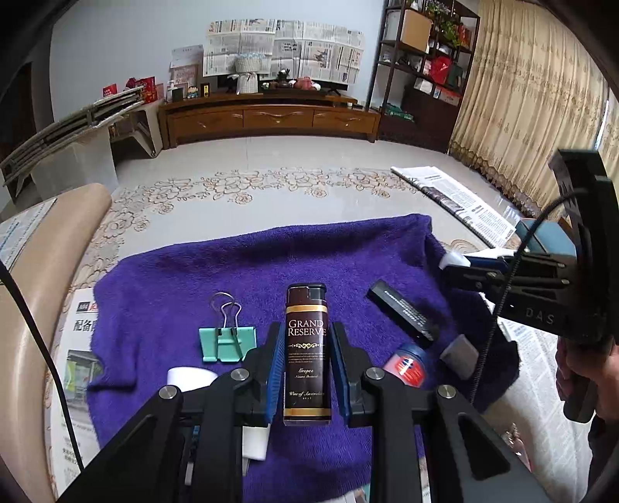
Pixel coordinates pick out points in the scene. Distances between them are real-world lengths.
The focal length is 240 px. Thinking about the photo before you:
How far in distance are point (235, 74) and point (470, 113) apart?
92.10 inches

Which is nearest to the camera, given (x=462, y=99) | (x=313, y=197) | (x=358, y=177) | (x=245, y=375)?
(x=245, y=375)

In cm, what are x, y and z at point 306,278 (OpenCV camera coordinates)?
(0.0, 0.8, 22.5)

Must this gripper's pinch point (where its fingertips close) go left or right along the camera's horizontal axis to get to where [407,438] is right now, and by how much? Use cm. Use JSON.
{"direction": "right", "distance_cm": 2.7}

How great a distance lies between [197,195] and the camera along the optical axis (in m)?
0.316

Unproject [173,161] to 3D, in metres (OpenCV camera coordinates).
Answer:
(-0.922, -0.753, 1.344)

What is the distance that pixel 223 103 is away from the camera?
4.654 feet

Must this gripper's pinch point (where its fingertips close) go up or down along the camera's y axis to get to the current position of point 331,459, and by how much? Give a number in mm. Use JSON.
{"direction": "down", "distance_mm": 92}

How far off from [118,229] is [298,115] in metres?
1.797

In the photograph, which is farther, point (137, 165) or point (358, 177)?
point (137, 165)

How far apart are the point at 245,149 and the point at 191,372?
1677 millimetres

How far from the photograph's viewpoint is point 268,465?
11.6 cm

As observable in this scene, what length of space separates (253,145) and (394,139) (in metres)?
1.407

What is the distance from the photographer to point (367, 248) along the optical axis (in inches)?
9.92

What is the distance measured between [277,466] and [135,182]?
1.631 metres

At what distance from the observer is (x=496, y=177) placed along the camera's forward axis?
1.698m

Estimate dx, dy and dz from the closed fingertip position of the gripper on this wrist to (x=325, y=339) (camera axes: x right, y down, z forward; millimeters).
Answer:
(10, -1, -17)

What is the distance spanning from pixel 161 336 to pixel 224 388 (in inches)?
5.35

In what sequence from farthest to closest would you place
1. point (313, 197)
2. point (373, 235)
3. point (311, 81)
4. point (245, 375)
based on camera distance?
point (311, 81), point (313, 197), point (373, 235), point (245, 375)

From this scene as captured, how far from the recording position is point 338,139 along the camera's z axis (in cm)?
181.0

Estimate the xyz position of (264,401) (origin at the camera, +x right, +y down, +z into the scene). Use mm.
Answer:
(-13, 42, 67)

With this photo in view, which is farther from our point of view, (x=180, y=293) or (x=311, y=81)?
(x=311, y=81)

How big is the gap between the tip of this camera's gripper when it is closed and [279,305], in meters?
0.074

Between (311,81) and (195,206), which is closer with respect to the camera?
(195,206)

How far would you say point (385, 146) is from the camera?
6.183 feet

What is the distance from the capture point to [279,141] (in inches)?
64.31

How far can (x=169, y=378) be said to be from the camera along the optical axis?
0.118 m
